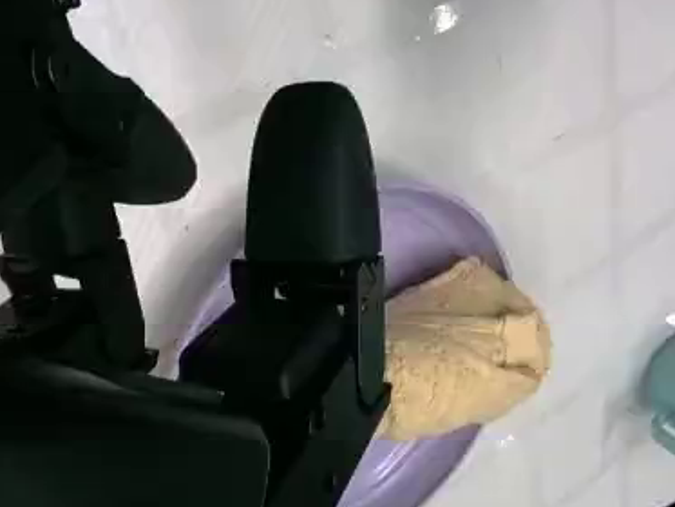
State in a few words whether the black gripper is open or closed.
It looks open.
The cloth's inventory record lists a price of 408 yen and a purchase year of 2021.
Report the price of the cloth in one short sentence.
The cloth's price is 408 yen.
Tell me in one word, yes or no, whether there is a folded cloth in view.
Yes
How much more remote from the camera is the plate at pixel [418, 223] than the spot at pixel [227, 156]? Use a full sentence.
Along the optical axis, the plate at pixel [418, 223] lies beyond the spot at pixel [227, 156] by 6.1 centimeters.
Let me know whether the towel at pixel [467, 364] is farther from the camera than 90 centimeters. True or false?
false
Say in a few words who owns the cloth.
Can't tell from the photo.
